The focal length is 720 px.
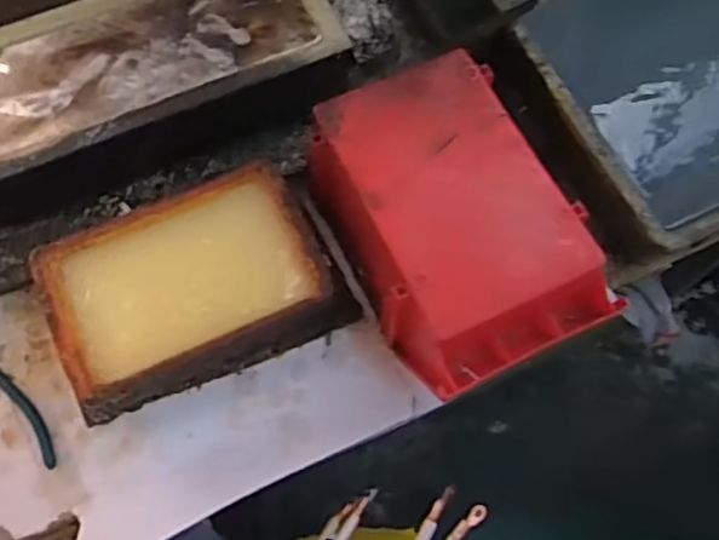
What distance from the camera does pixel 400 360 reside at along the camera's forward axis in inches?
23.05

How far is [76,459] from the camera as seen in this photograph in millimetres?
559

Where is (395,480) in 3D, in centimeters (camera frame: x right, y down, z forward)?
(6.9, 40.8, 139.5)

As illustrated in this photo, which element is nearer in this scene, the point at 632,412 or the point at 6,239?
the point at 6,239

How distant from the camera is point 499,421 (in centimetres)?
144.0

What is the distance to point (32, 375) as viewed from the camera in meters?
0.583

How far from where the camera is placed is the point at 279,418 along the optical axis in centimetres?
57.3

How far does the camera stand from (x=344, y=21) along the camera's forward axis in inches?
24.38

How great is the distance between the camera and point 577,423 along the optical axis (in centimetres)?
175.9

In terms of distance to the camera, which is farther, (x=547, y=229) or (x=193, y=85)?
(x=193, y=85)

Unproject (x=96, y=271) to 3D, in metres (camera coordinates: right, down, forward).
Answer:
(-0.202, 0.001, 0.553)

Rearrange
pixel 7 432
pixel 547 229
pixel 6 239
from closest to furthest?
pixel 547 229
pixel 7 432
pixel 6 239

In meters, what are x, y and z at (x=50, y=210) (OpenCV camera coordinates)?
(-0.274, -0.053, 0.638)

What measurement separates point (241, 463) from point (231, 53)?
334 mm

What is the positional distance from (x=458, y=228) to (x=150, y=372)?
0.244 m

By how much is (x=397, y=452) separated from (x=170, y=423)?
900 mm

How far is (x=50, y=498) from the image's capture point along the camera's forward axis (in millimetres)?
543

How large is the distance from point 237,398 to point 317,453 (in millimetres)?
80

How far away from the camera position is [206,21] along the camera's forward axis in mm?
616

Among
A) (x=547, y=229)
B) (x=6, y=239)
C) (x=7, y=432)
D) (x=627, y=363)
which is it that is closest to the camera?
(x=547, y=229)

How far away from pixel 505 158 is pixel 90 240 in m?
0.325

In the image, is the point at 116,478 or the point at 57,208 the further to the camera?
the point at 57,208

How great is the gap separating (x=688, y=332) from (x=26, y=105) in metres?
1.472
